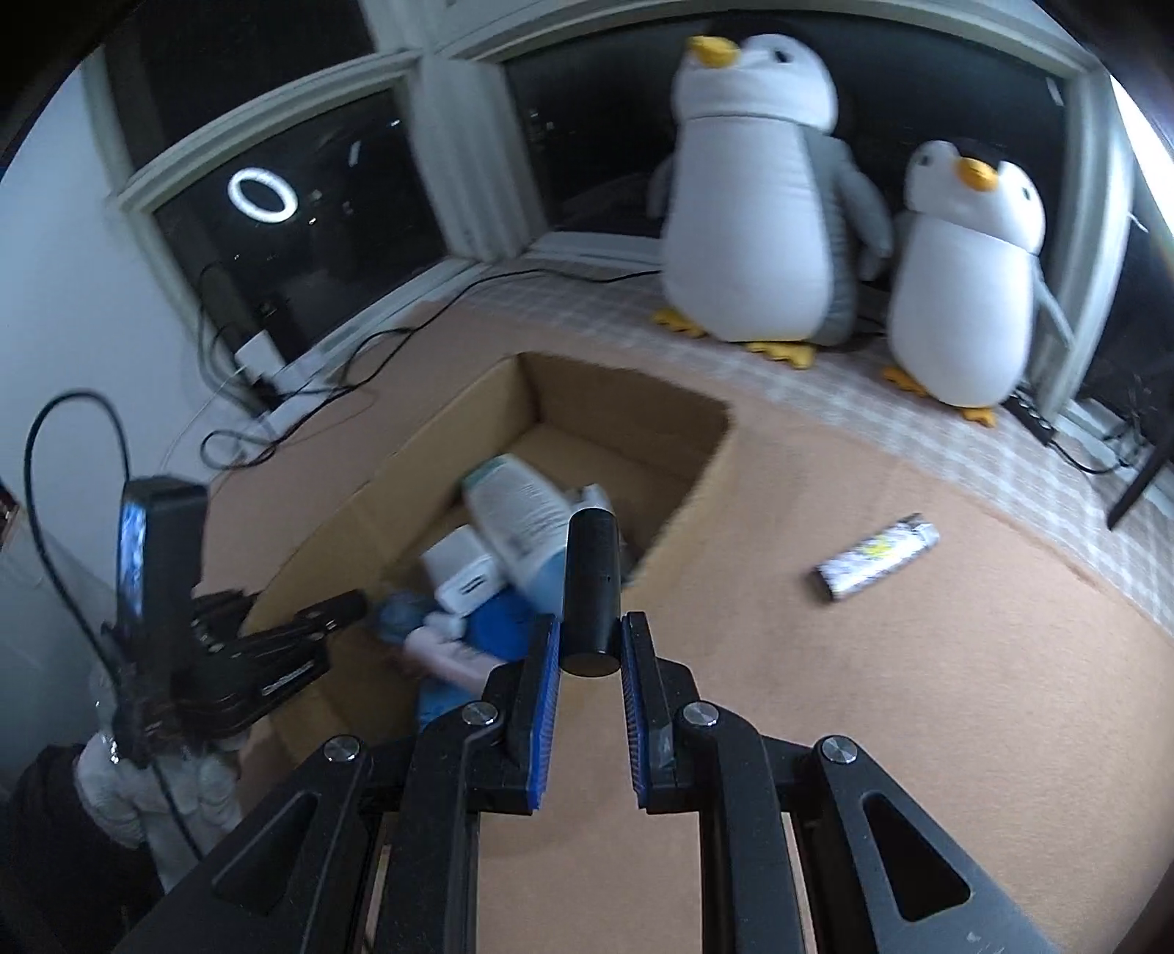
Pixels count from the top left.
which direction in depth does the box near (654, 442) travel to get to the black cylinder: farther from the camera or closer to it?
Closer
Picture-wise, does getting the black cylinder to the box near (654, 442) require moving it down or up?
Up
For grasp planning: is the width of the black cylinder more than 30 millimetres?
No
